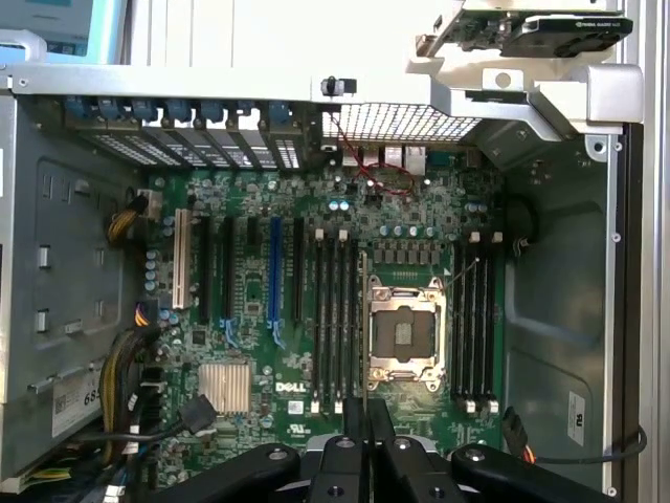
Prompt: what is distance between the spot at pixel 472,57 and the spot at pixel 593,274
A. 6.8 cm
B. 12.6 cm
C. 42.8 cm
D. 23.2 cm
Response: D. 23.2 cm

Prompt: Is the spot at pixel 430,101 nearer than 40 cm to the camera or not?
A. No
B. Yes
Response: B. Yes

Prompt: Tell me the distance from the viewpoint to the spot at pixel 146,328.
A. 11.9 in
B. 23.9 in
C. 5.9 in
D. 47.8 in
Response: A. 11.9 in

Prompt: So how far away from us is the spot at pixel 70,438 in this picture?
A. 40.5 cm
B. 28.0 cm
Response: B. 28.0 cm

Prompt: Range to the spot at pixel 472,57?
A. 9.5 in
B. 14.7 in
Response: B. 14.7 in

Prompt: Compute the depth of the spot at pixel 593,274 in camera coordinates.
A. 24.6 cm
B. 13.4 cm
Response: A. 24.6 cm

